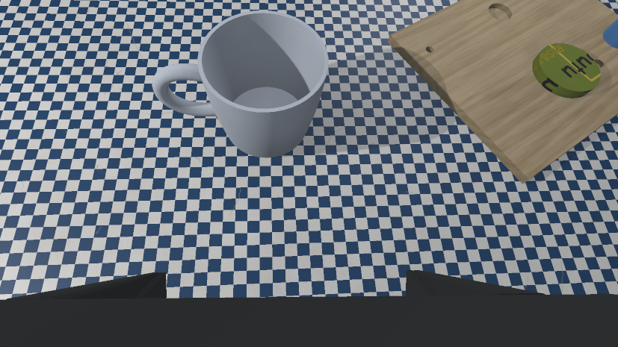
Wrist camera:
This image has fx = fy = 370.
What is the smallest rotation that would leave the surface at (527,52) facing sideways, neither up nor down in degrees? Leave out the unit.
90
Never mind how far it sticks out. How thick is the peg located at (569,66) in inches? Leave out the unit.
1.9
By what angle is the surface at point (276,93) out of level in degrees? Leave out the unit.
0
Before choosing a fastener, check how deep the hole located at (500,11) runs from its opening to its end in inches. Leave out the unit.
0.2
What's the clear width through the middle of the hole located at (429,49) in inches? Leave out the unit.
0.3
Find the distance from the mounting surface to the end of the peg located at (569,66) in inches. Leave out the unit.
0.4
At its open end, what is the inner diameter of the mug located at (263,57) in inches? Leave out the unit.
2.8
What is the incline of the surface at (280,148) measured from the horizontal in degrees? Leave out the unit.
82
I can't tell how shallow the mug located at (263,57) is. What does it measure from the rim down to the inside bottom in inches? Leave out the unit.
2.6
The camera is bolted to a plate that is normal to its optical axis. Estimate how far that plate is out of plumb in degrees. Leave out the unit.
65
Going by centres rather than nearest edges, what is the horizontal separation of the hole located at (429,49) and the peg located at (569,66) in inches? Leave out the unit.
4.4
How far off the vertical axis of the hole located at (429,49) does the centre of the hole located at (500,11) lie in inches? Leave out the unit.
3.4
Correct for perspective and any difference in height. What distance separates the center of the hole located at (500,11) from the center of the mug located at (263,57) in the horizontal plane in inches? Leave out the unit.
9.4
